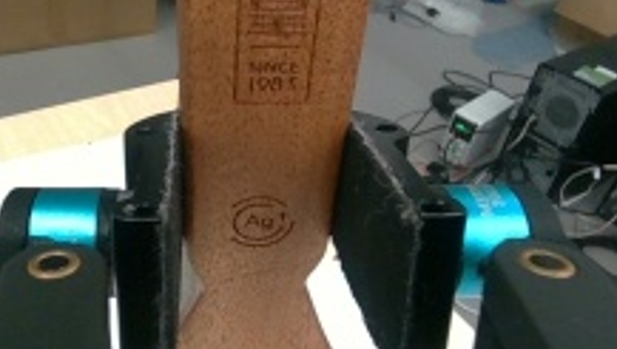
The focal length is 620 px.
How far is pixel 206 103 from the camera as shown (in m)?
0.086

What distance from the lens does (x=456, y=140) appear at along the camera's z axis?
175.4 centimetres

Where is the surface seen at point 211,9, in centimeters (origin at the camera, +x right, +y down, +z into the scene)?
(-1.3, -2.2, 8.0)

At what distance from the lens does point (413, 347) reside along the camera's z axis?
0.264 ft

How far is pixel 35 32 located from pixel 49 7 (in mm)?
101

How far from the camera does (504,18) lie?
2.682 meters

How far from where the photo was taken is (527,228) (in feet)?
0.269

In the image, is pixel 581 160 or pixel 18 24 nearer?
pixel 581 160

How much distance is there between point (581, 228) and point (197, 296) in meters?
1.698

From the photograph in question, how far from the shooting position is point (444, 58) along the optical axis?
7.624ft

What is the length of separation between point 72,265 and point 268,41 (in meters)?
0.040

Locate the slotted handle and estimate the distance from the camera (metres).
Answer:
(263, 86), 0.087 metres

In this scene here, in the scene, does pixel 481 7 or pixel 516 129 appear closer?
pixel 516 129

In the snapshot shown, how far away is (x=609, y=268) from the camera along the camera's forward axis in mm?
1583

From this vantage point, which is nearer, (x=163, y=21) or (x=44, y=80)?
(x=44, y=80)

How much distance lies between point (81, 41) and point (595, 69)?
152.3 cm

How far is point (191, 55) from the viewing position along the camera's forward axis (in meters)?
0.083

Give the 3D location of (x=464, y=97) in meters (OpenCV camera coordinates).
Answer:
(0.490, -0.250, 2.098)
